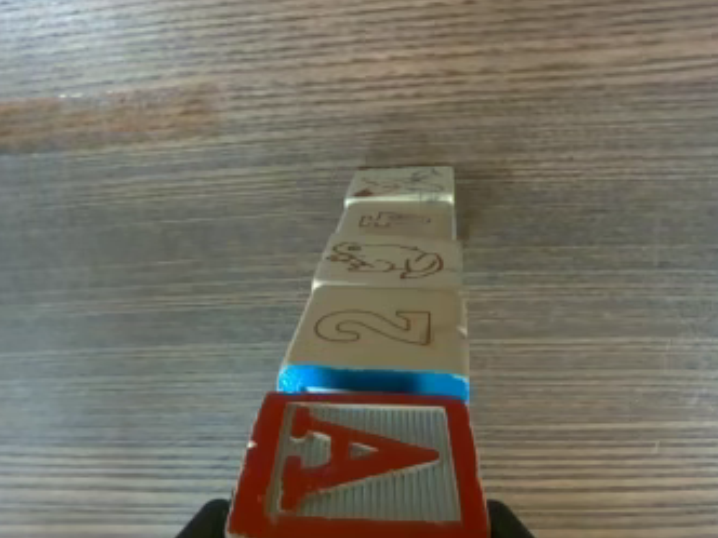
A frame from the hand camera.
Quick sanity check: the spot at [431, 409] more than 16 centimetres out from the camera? No.
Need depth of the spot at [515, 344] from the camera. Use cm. 24.1 centimetres.
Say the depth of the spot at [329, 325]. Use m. 0.125 metres.
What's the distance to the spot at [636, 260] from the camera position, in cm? 22.4 centimetres.
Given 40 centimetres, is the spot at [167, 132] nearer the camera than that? Yes.
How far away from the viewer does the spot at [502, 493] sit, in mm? 268 millimetres.
